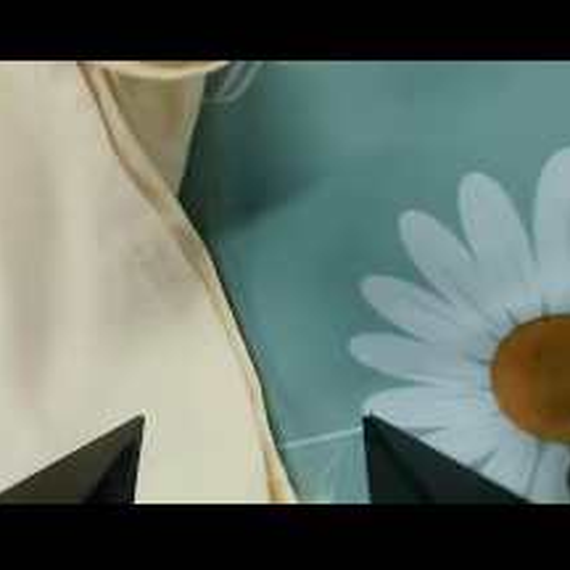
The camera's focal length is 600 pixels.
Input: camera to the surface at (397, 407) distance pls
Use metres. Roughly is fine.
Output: roughly 0.20 metres
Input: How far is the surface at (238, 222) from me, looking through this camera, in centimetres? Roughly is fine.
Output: roughly 21 centimetres
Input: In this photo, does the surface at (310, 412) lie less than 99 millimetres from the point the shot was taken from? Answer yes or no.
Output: no
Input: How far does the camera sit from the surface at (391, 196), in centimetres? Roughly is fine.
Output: roughly 18 centimetres
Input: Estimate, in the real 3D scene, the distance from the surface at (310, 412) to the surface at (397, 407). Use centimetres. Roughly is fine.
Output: roughly 3 centimetres
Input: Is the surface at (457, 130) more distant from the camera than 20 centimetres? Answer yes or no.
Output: no
